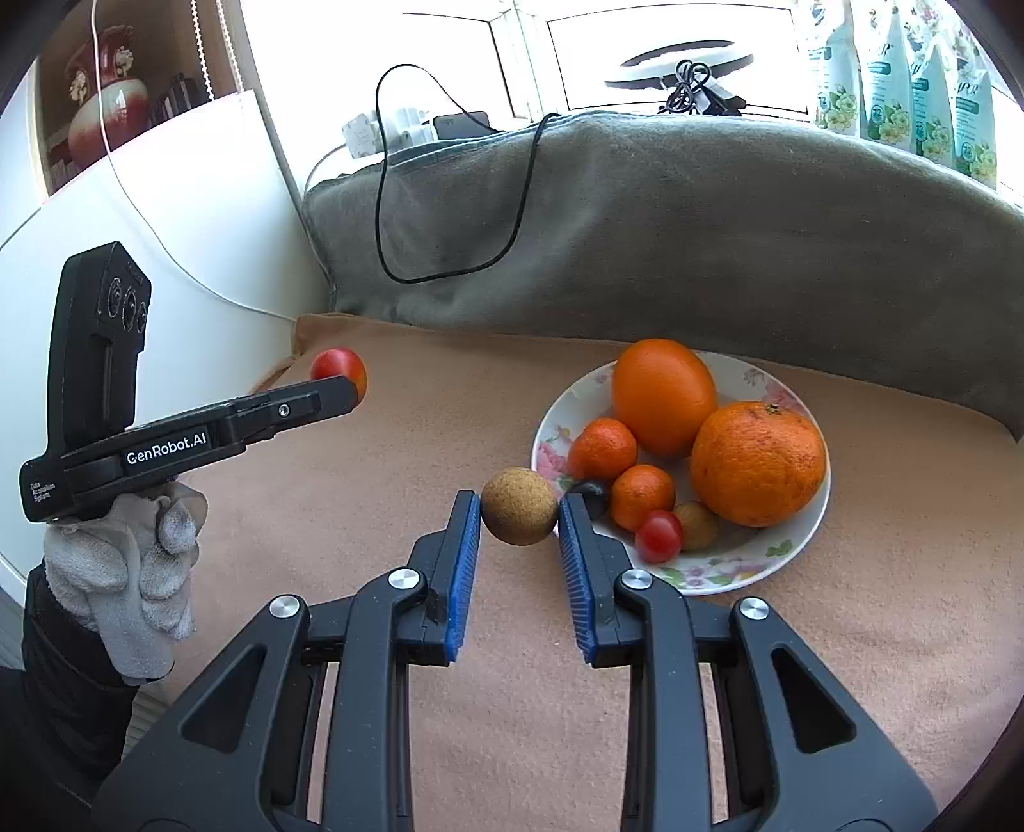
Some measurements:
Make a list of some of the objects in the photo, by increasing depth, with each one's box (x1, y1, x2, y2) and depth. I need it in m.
- orange fruit: [689, 401, 826, 527], 0.143 m
- floral white plate: [531, 353, 831, 595], 0.158 m
- orange fruit: [610, 464, 675, 531], 0.185 m
- dark round fruit: [568, 481, 611, 520], 0.189 m
- orange fruit: [567, 418, 638, 482], 0.200 m
- orange fruit: [612, 339, 717, 458], 0.206 m
- white power adapter: [342, 106, 438, 159], 0.310 m

